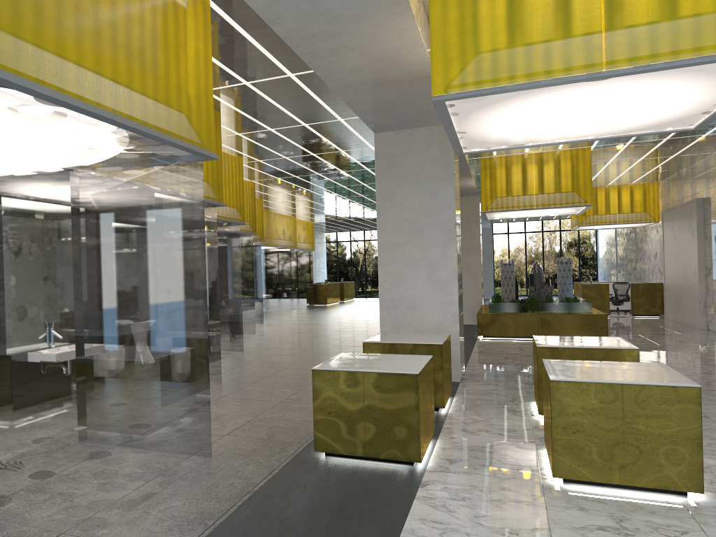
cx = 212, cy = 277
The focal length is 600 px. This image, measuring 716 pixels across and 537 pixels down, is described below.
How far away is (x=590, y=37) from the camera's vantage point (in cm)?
564

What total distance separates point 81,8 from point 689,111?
23.2 ft

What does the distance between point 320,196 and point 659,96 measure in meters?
21.4

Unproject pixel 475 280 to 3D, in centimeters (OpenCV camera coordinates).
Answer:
(1094, 13, 2484)

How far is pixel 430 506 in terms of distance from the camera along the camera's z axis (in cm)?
593

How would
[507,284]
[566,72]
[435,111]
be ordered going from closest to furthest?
[566,72]
[435,111]
[507,284]

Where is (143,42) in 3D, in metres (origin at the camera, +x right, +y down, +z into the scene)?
(-0.72, -2.47, 6.26)

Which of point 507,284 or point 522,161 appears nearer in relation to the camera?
point 522,161

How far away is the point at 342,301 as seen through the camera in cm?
4723

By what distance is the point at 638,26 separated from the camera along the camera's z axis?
5.48m

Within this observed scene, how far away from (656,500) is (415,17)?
5826 mm

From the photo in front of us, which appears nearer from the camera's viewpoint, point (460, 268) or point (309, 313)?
point (460, 268)

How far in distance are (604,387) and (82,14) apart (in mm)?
6308

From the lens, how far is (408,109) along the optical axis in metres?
11.2

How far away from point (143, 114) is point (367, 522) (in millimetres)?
4585

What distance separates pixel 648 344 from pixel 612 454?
14084 mm

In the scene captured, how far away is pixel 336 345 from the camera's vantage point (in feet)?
62.9

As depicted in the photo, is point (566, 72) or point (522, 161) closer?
point (566, 72)

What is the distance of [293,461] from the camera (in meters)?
7.48

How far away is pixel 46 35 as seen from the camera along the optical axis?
4.91 metres

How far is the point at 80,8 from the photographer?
17.4 feet

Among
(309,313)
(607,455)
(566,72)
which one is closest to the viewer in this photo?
(566,72)

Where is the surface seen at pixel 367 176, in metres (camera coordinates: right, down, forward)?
(5.81, -3.79, 22.39)
